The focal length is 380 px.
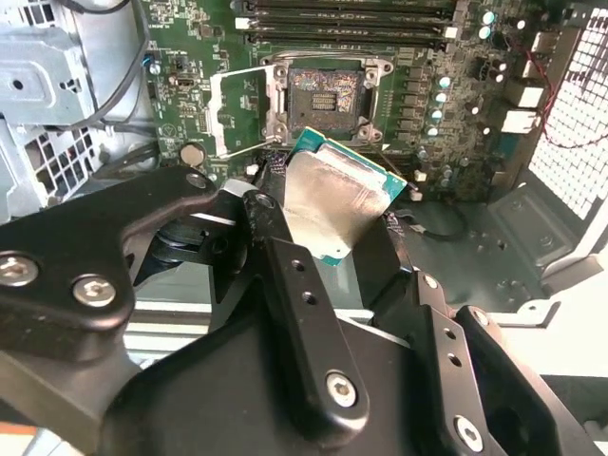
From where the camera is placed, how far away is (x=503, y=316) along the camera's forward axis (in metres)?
0.237

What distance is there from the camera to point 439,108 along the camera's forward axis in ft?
1.004

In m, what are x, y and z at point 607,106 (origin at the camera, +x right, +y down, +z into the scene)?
(0.181, -0.071, 0.221)

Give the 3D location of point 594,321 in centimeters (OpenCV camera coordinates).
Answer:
(18.7, 6.1, 23.9)

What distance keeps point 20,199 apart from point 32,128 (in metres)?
0.053

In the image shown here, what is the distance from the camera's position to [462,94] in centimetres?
30.1

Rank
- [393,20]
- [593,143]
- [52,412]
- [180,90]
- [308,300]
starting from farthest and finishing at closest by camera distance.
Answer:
[180,90] → [393,20] → [593,143] → [308,300] → [52,412]

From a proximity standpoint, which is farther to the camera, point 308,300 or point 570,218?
point 570,218

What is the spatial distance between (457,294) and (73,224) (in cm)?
24.9

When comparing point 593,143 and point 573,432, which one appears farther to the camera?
point 593,143

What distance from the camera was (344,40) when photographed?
27.9 cm

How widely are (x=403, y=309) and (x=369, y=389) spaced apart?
41 mm

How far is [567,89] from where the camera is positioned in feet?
0.836

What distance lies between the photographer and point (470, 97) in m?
0.303

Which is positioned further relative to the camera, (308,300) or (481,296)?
(481,296)

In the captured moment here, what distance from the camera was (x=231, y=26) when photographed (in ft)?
0.907

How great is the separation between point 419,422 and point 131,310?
56mm

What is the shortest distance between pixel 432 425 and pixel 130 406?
0.165 feet

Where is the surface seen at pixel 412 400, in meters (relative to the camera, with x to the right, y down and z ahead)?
(0.022, 0.035, 0.076)

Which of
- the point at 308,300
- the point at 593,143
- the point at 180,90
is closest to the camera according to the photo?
the point at 308,300

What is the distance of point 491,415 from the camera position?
93mm

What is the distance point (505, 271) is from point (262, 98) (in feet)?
0.747

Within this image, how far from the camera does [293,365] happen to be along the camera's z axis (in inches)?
2.54
